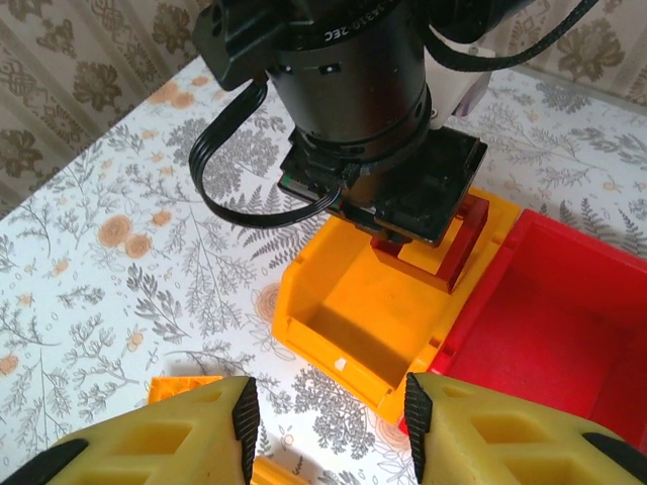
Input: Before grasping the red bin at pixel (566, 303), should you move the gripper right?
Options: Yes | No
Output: Yes
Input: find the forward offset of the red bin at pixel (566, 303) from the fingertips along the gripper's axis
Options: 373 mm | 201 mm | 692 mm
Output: 201 mm
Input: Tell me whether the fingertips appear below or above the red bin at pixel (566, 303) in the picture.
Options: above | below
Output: below
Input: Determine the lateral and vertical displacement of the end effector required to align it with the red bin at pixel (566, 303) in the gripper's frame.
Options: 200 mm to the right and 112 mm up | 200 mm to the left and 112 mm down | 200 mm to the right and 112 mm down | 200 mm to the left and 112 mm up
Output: 200 mm to the right and 112 mm down
